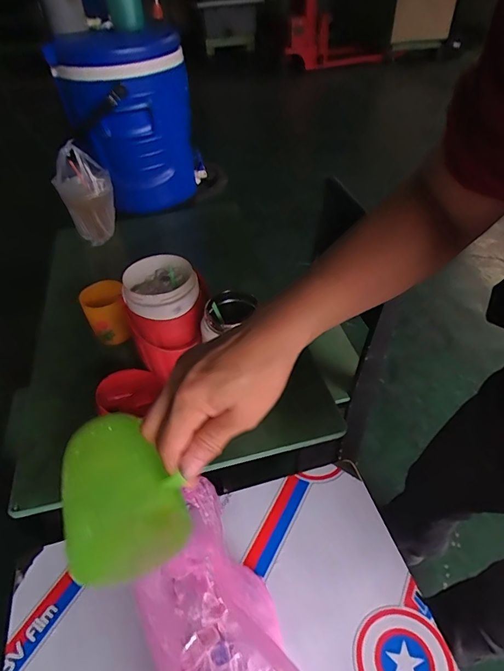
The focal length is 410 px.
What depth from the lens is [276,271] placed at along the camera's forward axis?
6.679 ft

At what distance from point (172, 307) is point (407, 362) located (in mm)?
1009

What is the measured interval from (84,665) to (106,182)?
2.960 feet

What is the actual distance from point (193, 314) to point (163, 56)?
2.385ft

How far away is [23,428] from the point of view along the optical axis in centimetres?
61.3

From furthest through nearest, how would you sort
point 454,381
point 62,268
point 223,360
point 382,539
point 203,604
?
point 454,381 > point 62,268 > point 382,539 > point 203,604 > point 223,360

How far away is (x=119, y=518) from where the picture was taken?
293 mm

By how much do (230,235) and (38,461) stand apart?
4.466 feet

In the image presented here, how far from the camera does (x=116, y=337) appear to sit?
76.0cm

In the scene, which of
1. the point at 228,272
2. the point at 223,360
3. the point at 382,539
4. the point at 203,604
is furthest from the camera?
the point at 228,272

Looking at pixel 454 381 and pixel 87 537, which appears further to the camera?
pixel 454 381

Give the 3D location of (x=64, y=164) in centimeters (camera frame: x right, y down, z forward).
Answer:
(-42.5, -38.7, 91.9)

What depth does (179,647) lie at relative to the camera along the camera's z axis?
1.528ft

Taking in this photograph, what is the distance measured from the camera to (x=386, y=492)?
1.217 m

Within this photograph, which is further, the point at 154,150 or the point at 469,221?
the point at 154,150

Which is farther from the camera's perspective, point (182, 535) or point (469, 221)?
point (469, 221)

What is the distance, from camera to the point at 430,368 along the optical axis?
1.390m

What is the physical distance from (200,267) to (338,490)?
49.27 inches

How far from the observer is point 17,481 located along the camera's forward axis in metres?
0.566

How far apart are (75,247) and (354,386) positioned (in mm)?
750

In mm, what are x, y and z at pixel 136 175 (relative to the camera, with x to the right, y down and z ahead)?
(-305, -421, 1068)

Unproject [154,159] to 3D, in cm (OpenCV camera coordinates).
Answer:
(-26.2, -47.1, 108.6)

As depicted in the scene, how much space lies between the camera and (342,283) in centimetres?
30.4
